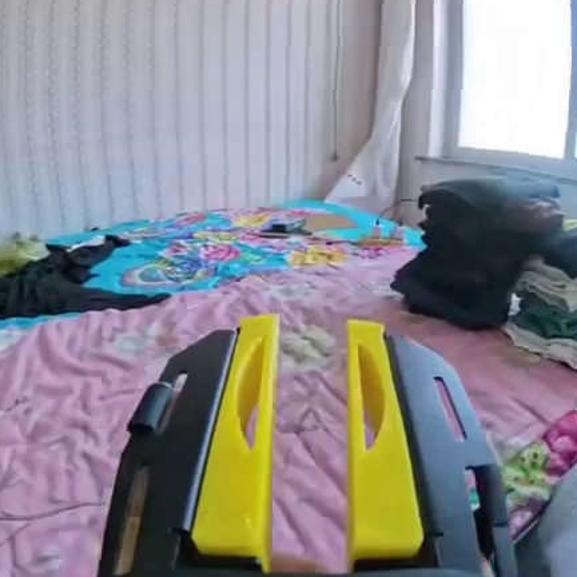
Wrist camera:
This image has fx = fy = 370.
Question: Of the point at <307, 3> and the pink floral quilt at <76, 410>, which sits deeper in the scene?
Answer: the point at <307, 3>

Question: Depth to the loose black garment at <54, 289>, please.
Answer: 1.18 m

Question: How far from the camera would you say the point at <420, 87> is?
Answer: 2.40 m

Question: Depth reading at the point at <72, 513>?
Answer: 0.42 m

Question: I want to know how far the point at <510, 56> is from the camera.
Answer: 1.96 m

Question: how far is the loose black garment at <54, 289> from the pink floral quilt at <76, 410> in real life
Answer: 0.73 m

Question: How far is the point at <283, 158> from where the picture was taken?
Answer: 2.62 m

